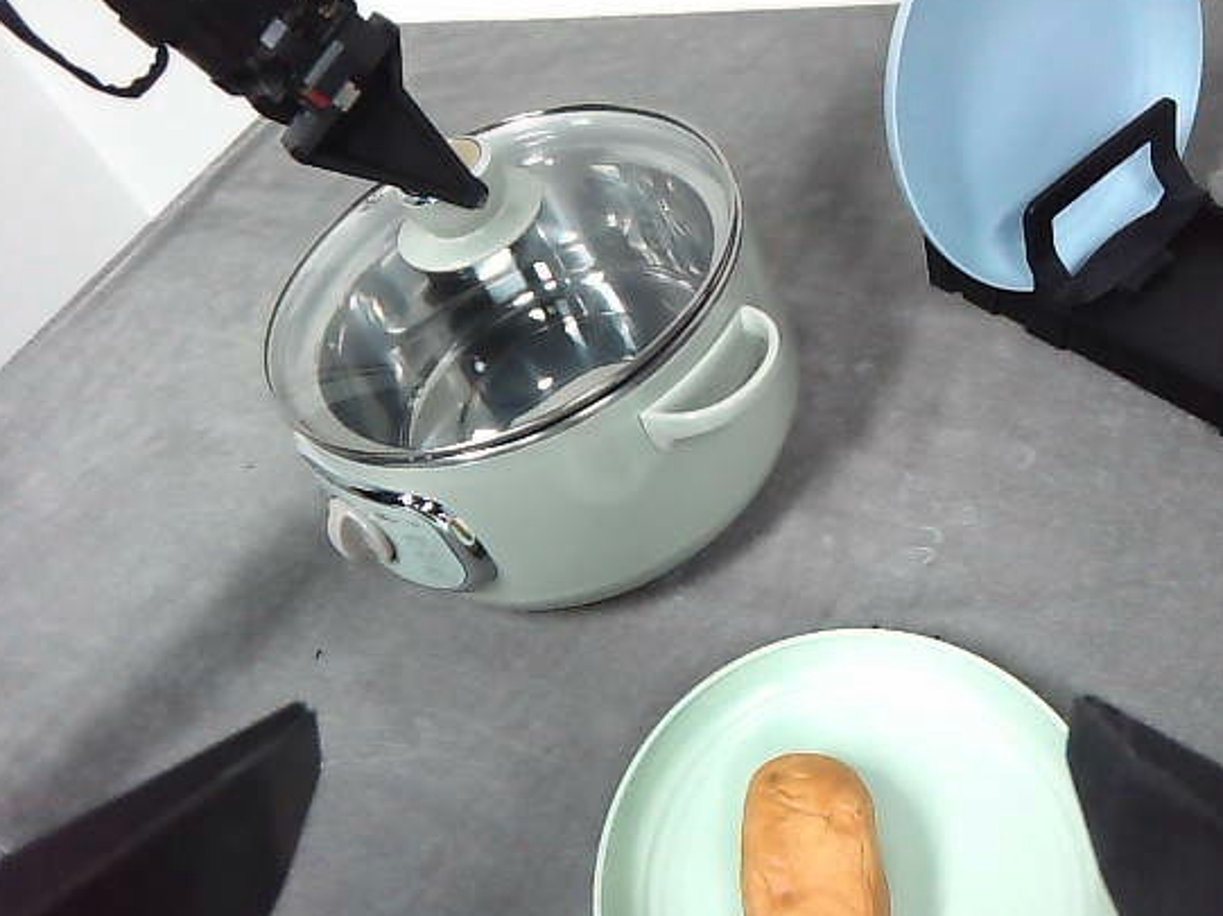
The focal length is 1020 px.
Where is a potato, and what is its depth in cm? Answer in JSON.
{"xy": [817, 892], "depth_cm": 35.5}
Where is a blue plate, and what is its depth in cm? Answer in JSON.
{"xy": [1027, 50], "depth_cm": 51.9}
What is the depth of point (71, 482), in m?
0.717
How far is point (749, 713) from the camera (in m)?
0.446
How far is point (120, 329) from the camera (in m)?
0.825
